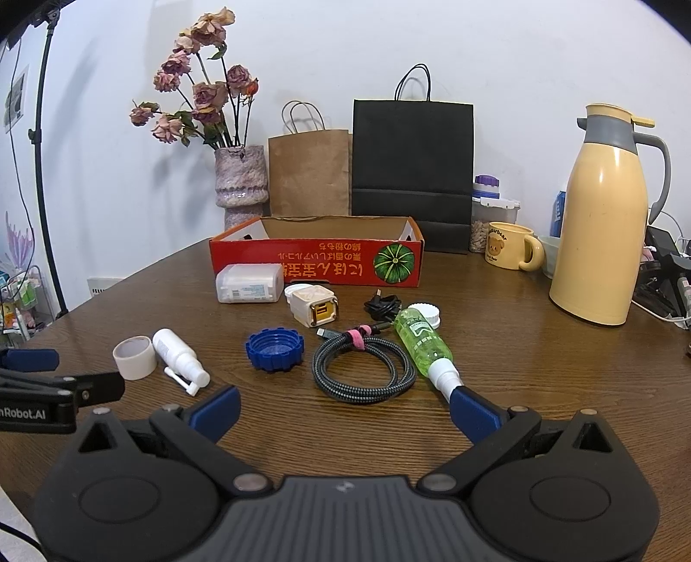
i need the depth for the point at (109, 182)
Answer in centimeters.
about 86.5 cm
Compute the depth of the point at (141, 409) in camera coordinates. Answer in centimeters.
about 22.7 cm
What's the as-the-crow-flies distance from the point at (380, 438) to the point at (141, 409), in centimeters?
about 20.1 cm
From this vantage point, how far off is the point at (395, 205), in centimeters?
about 63.9 cm
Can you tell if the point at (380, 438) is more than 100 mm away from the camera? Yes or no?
yes
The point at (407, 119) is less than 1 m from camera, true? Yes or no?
yes
